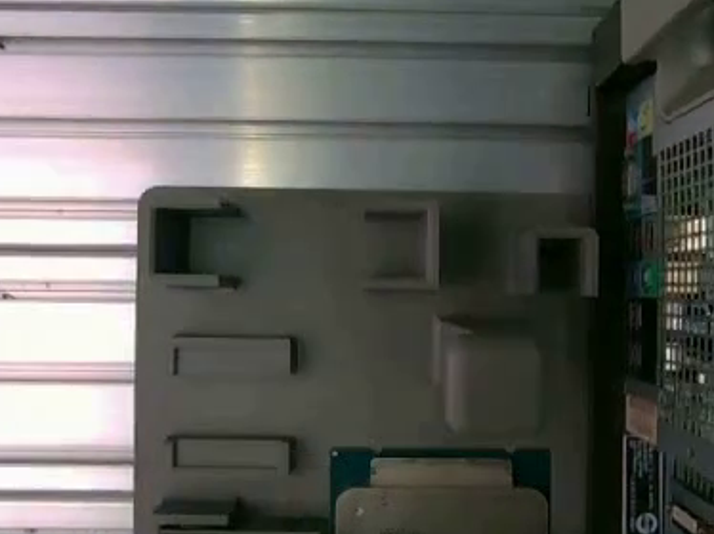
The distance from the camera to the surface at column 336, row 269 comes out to 0.360 m.
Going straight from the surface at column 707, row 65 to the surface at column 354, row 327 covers 0.188 m.
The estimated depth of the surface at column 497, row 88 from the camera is 0.366 m.
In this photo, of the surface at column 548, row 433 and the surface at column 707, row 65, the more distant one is the surface at column 548, row 433.
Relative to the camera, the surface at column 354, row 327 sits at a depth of 0.359 m.
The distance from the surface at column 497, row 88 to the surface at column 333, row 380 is 0.162 m.
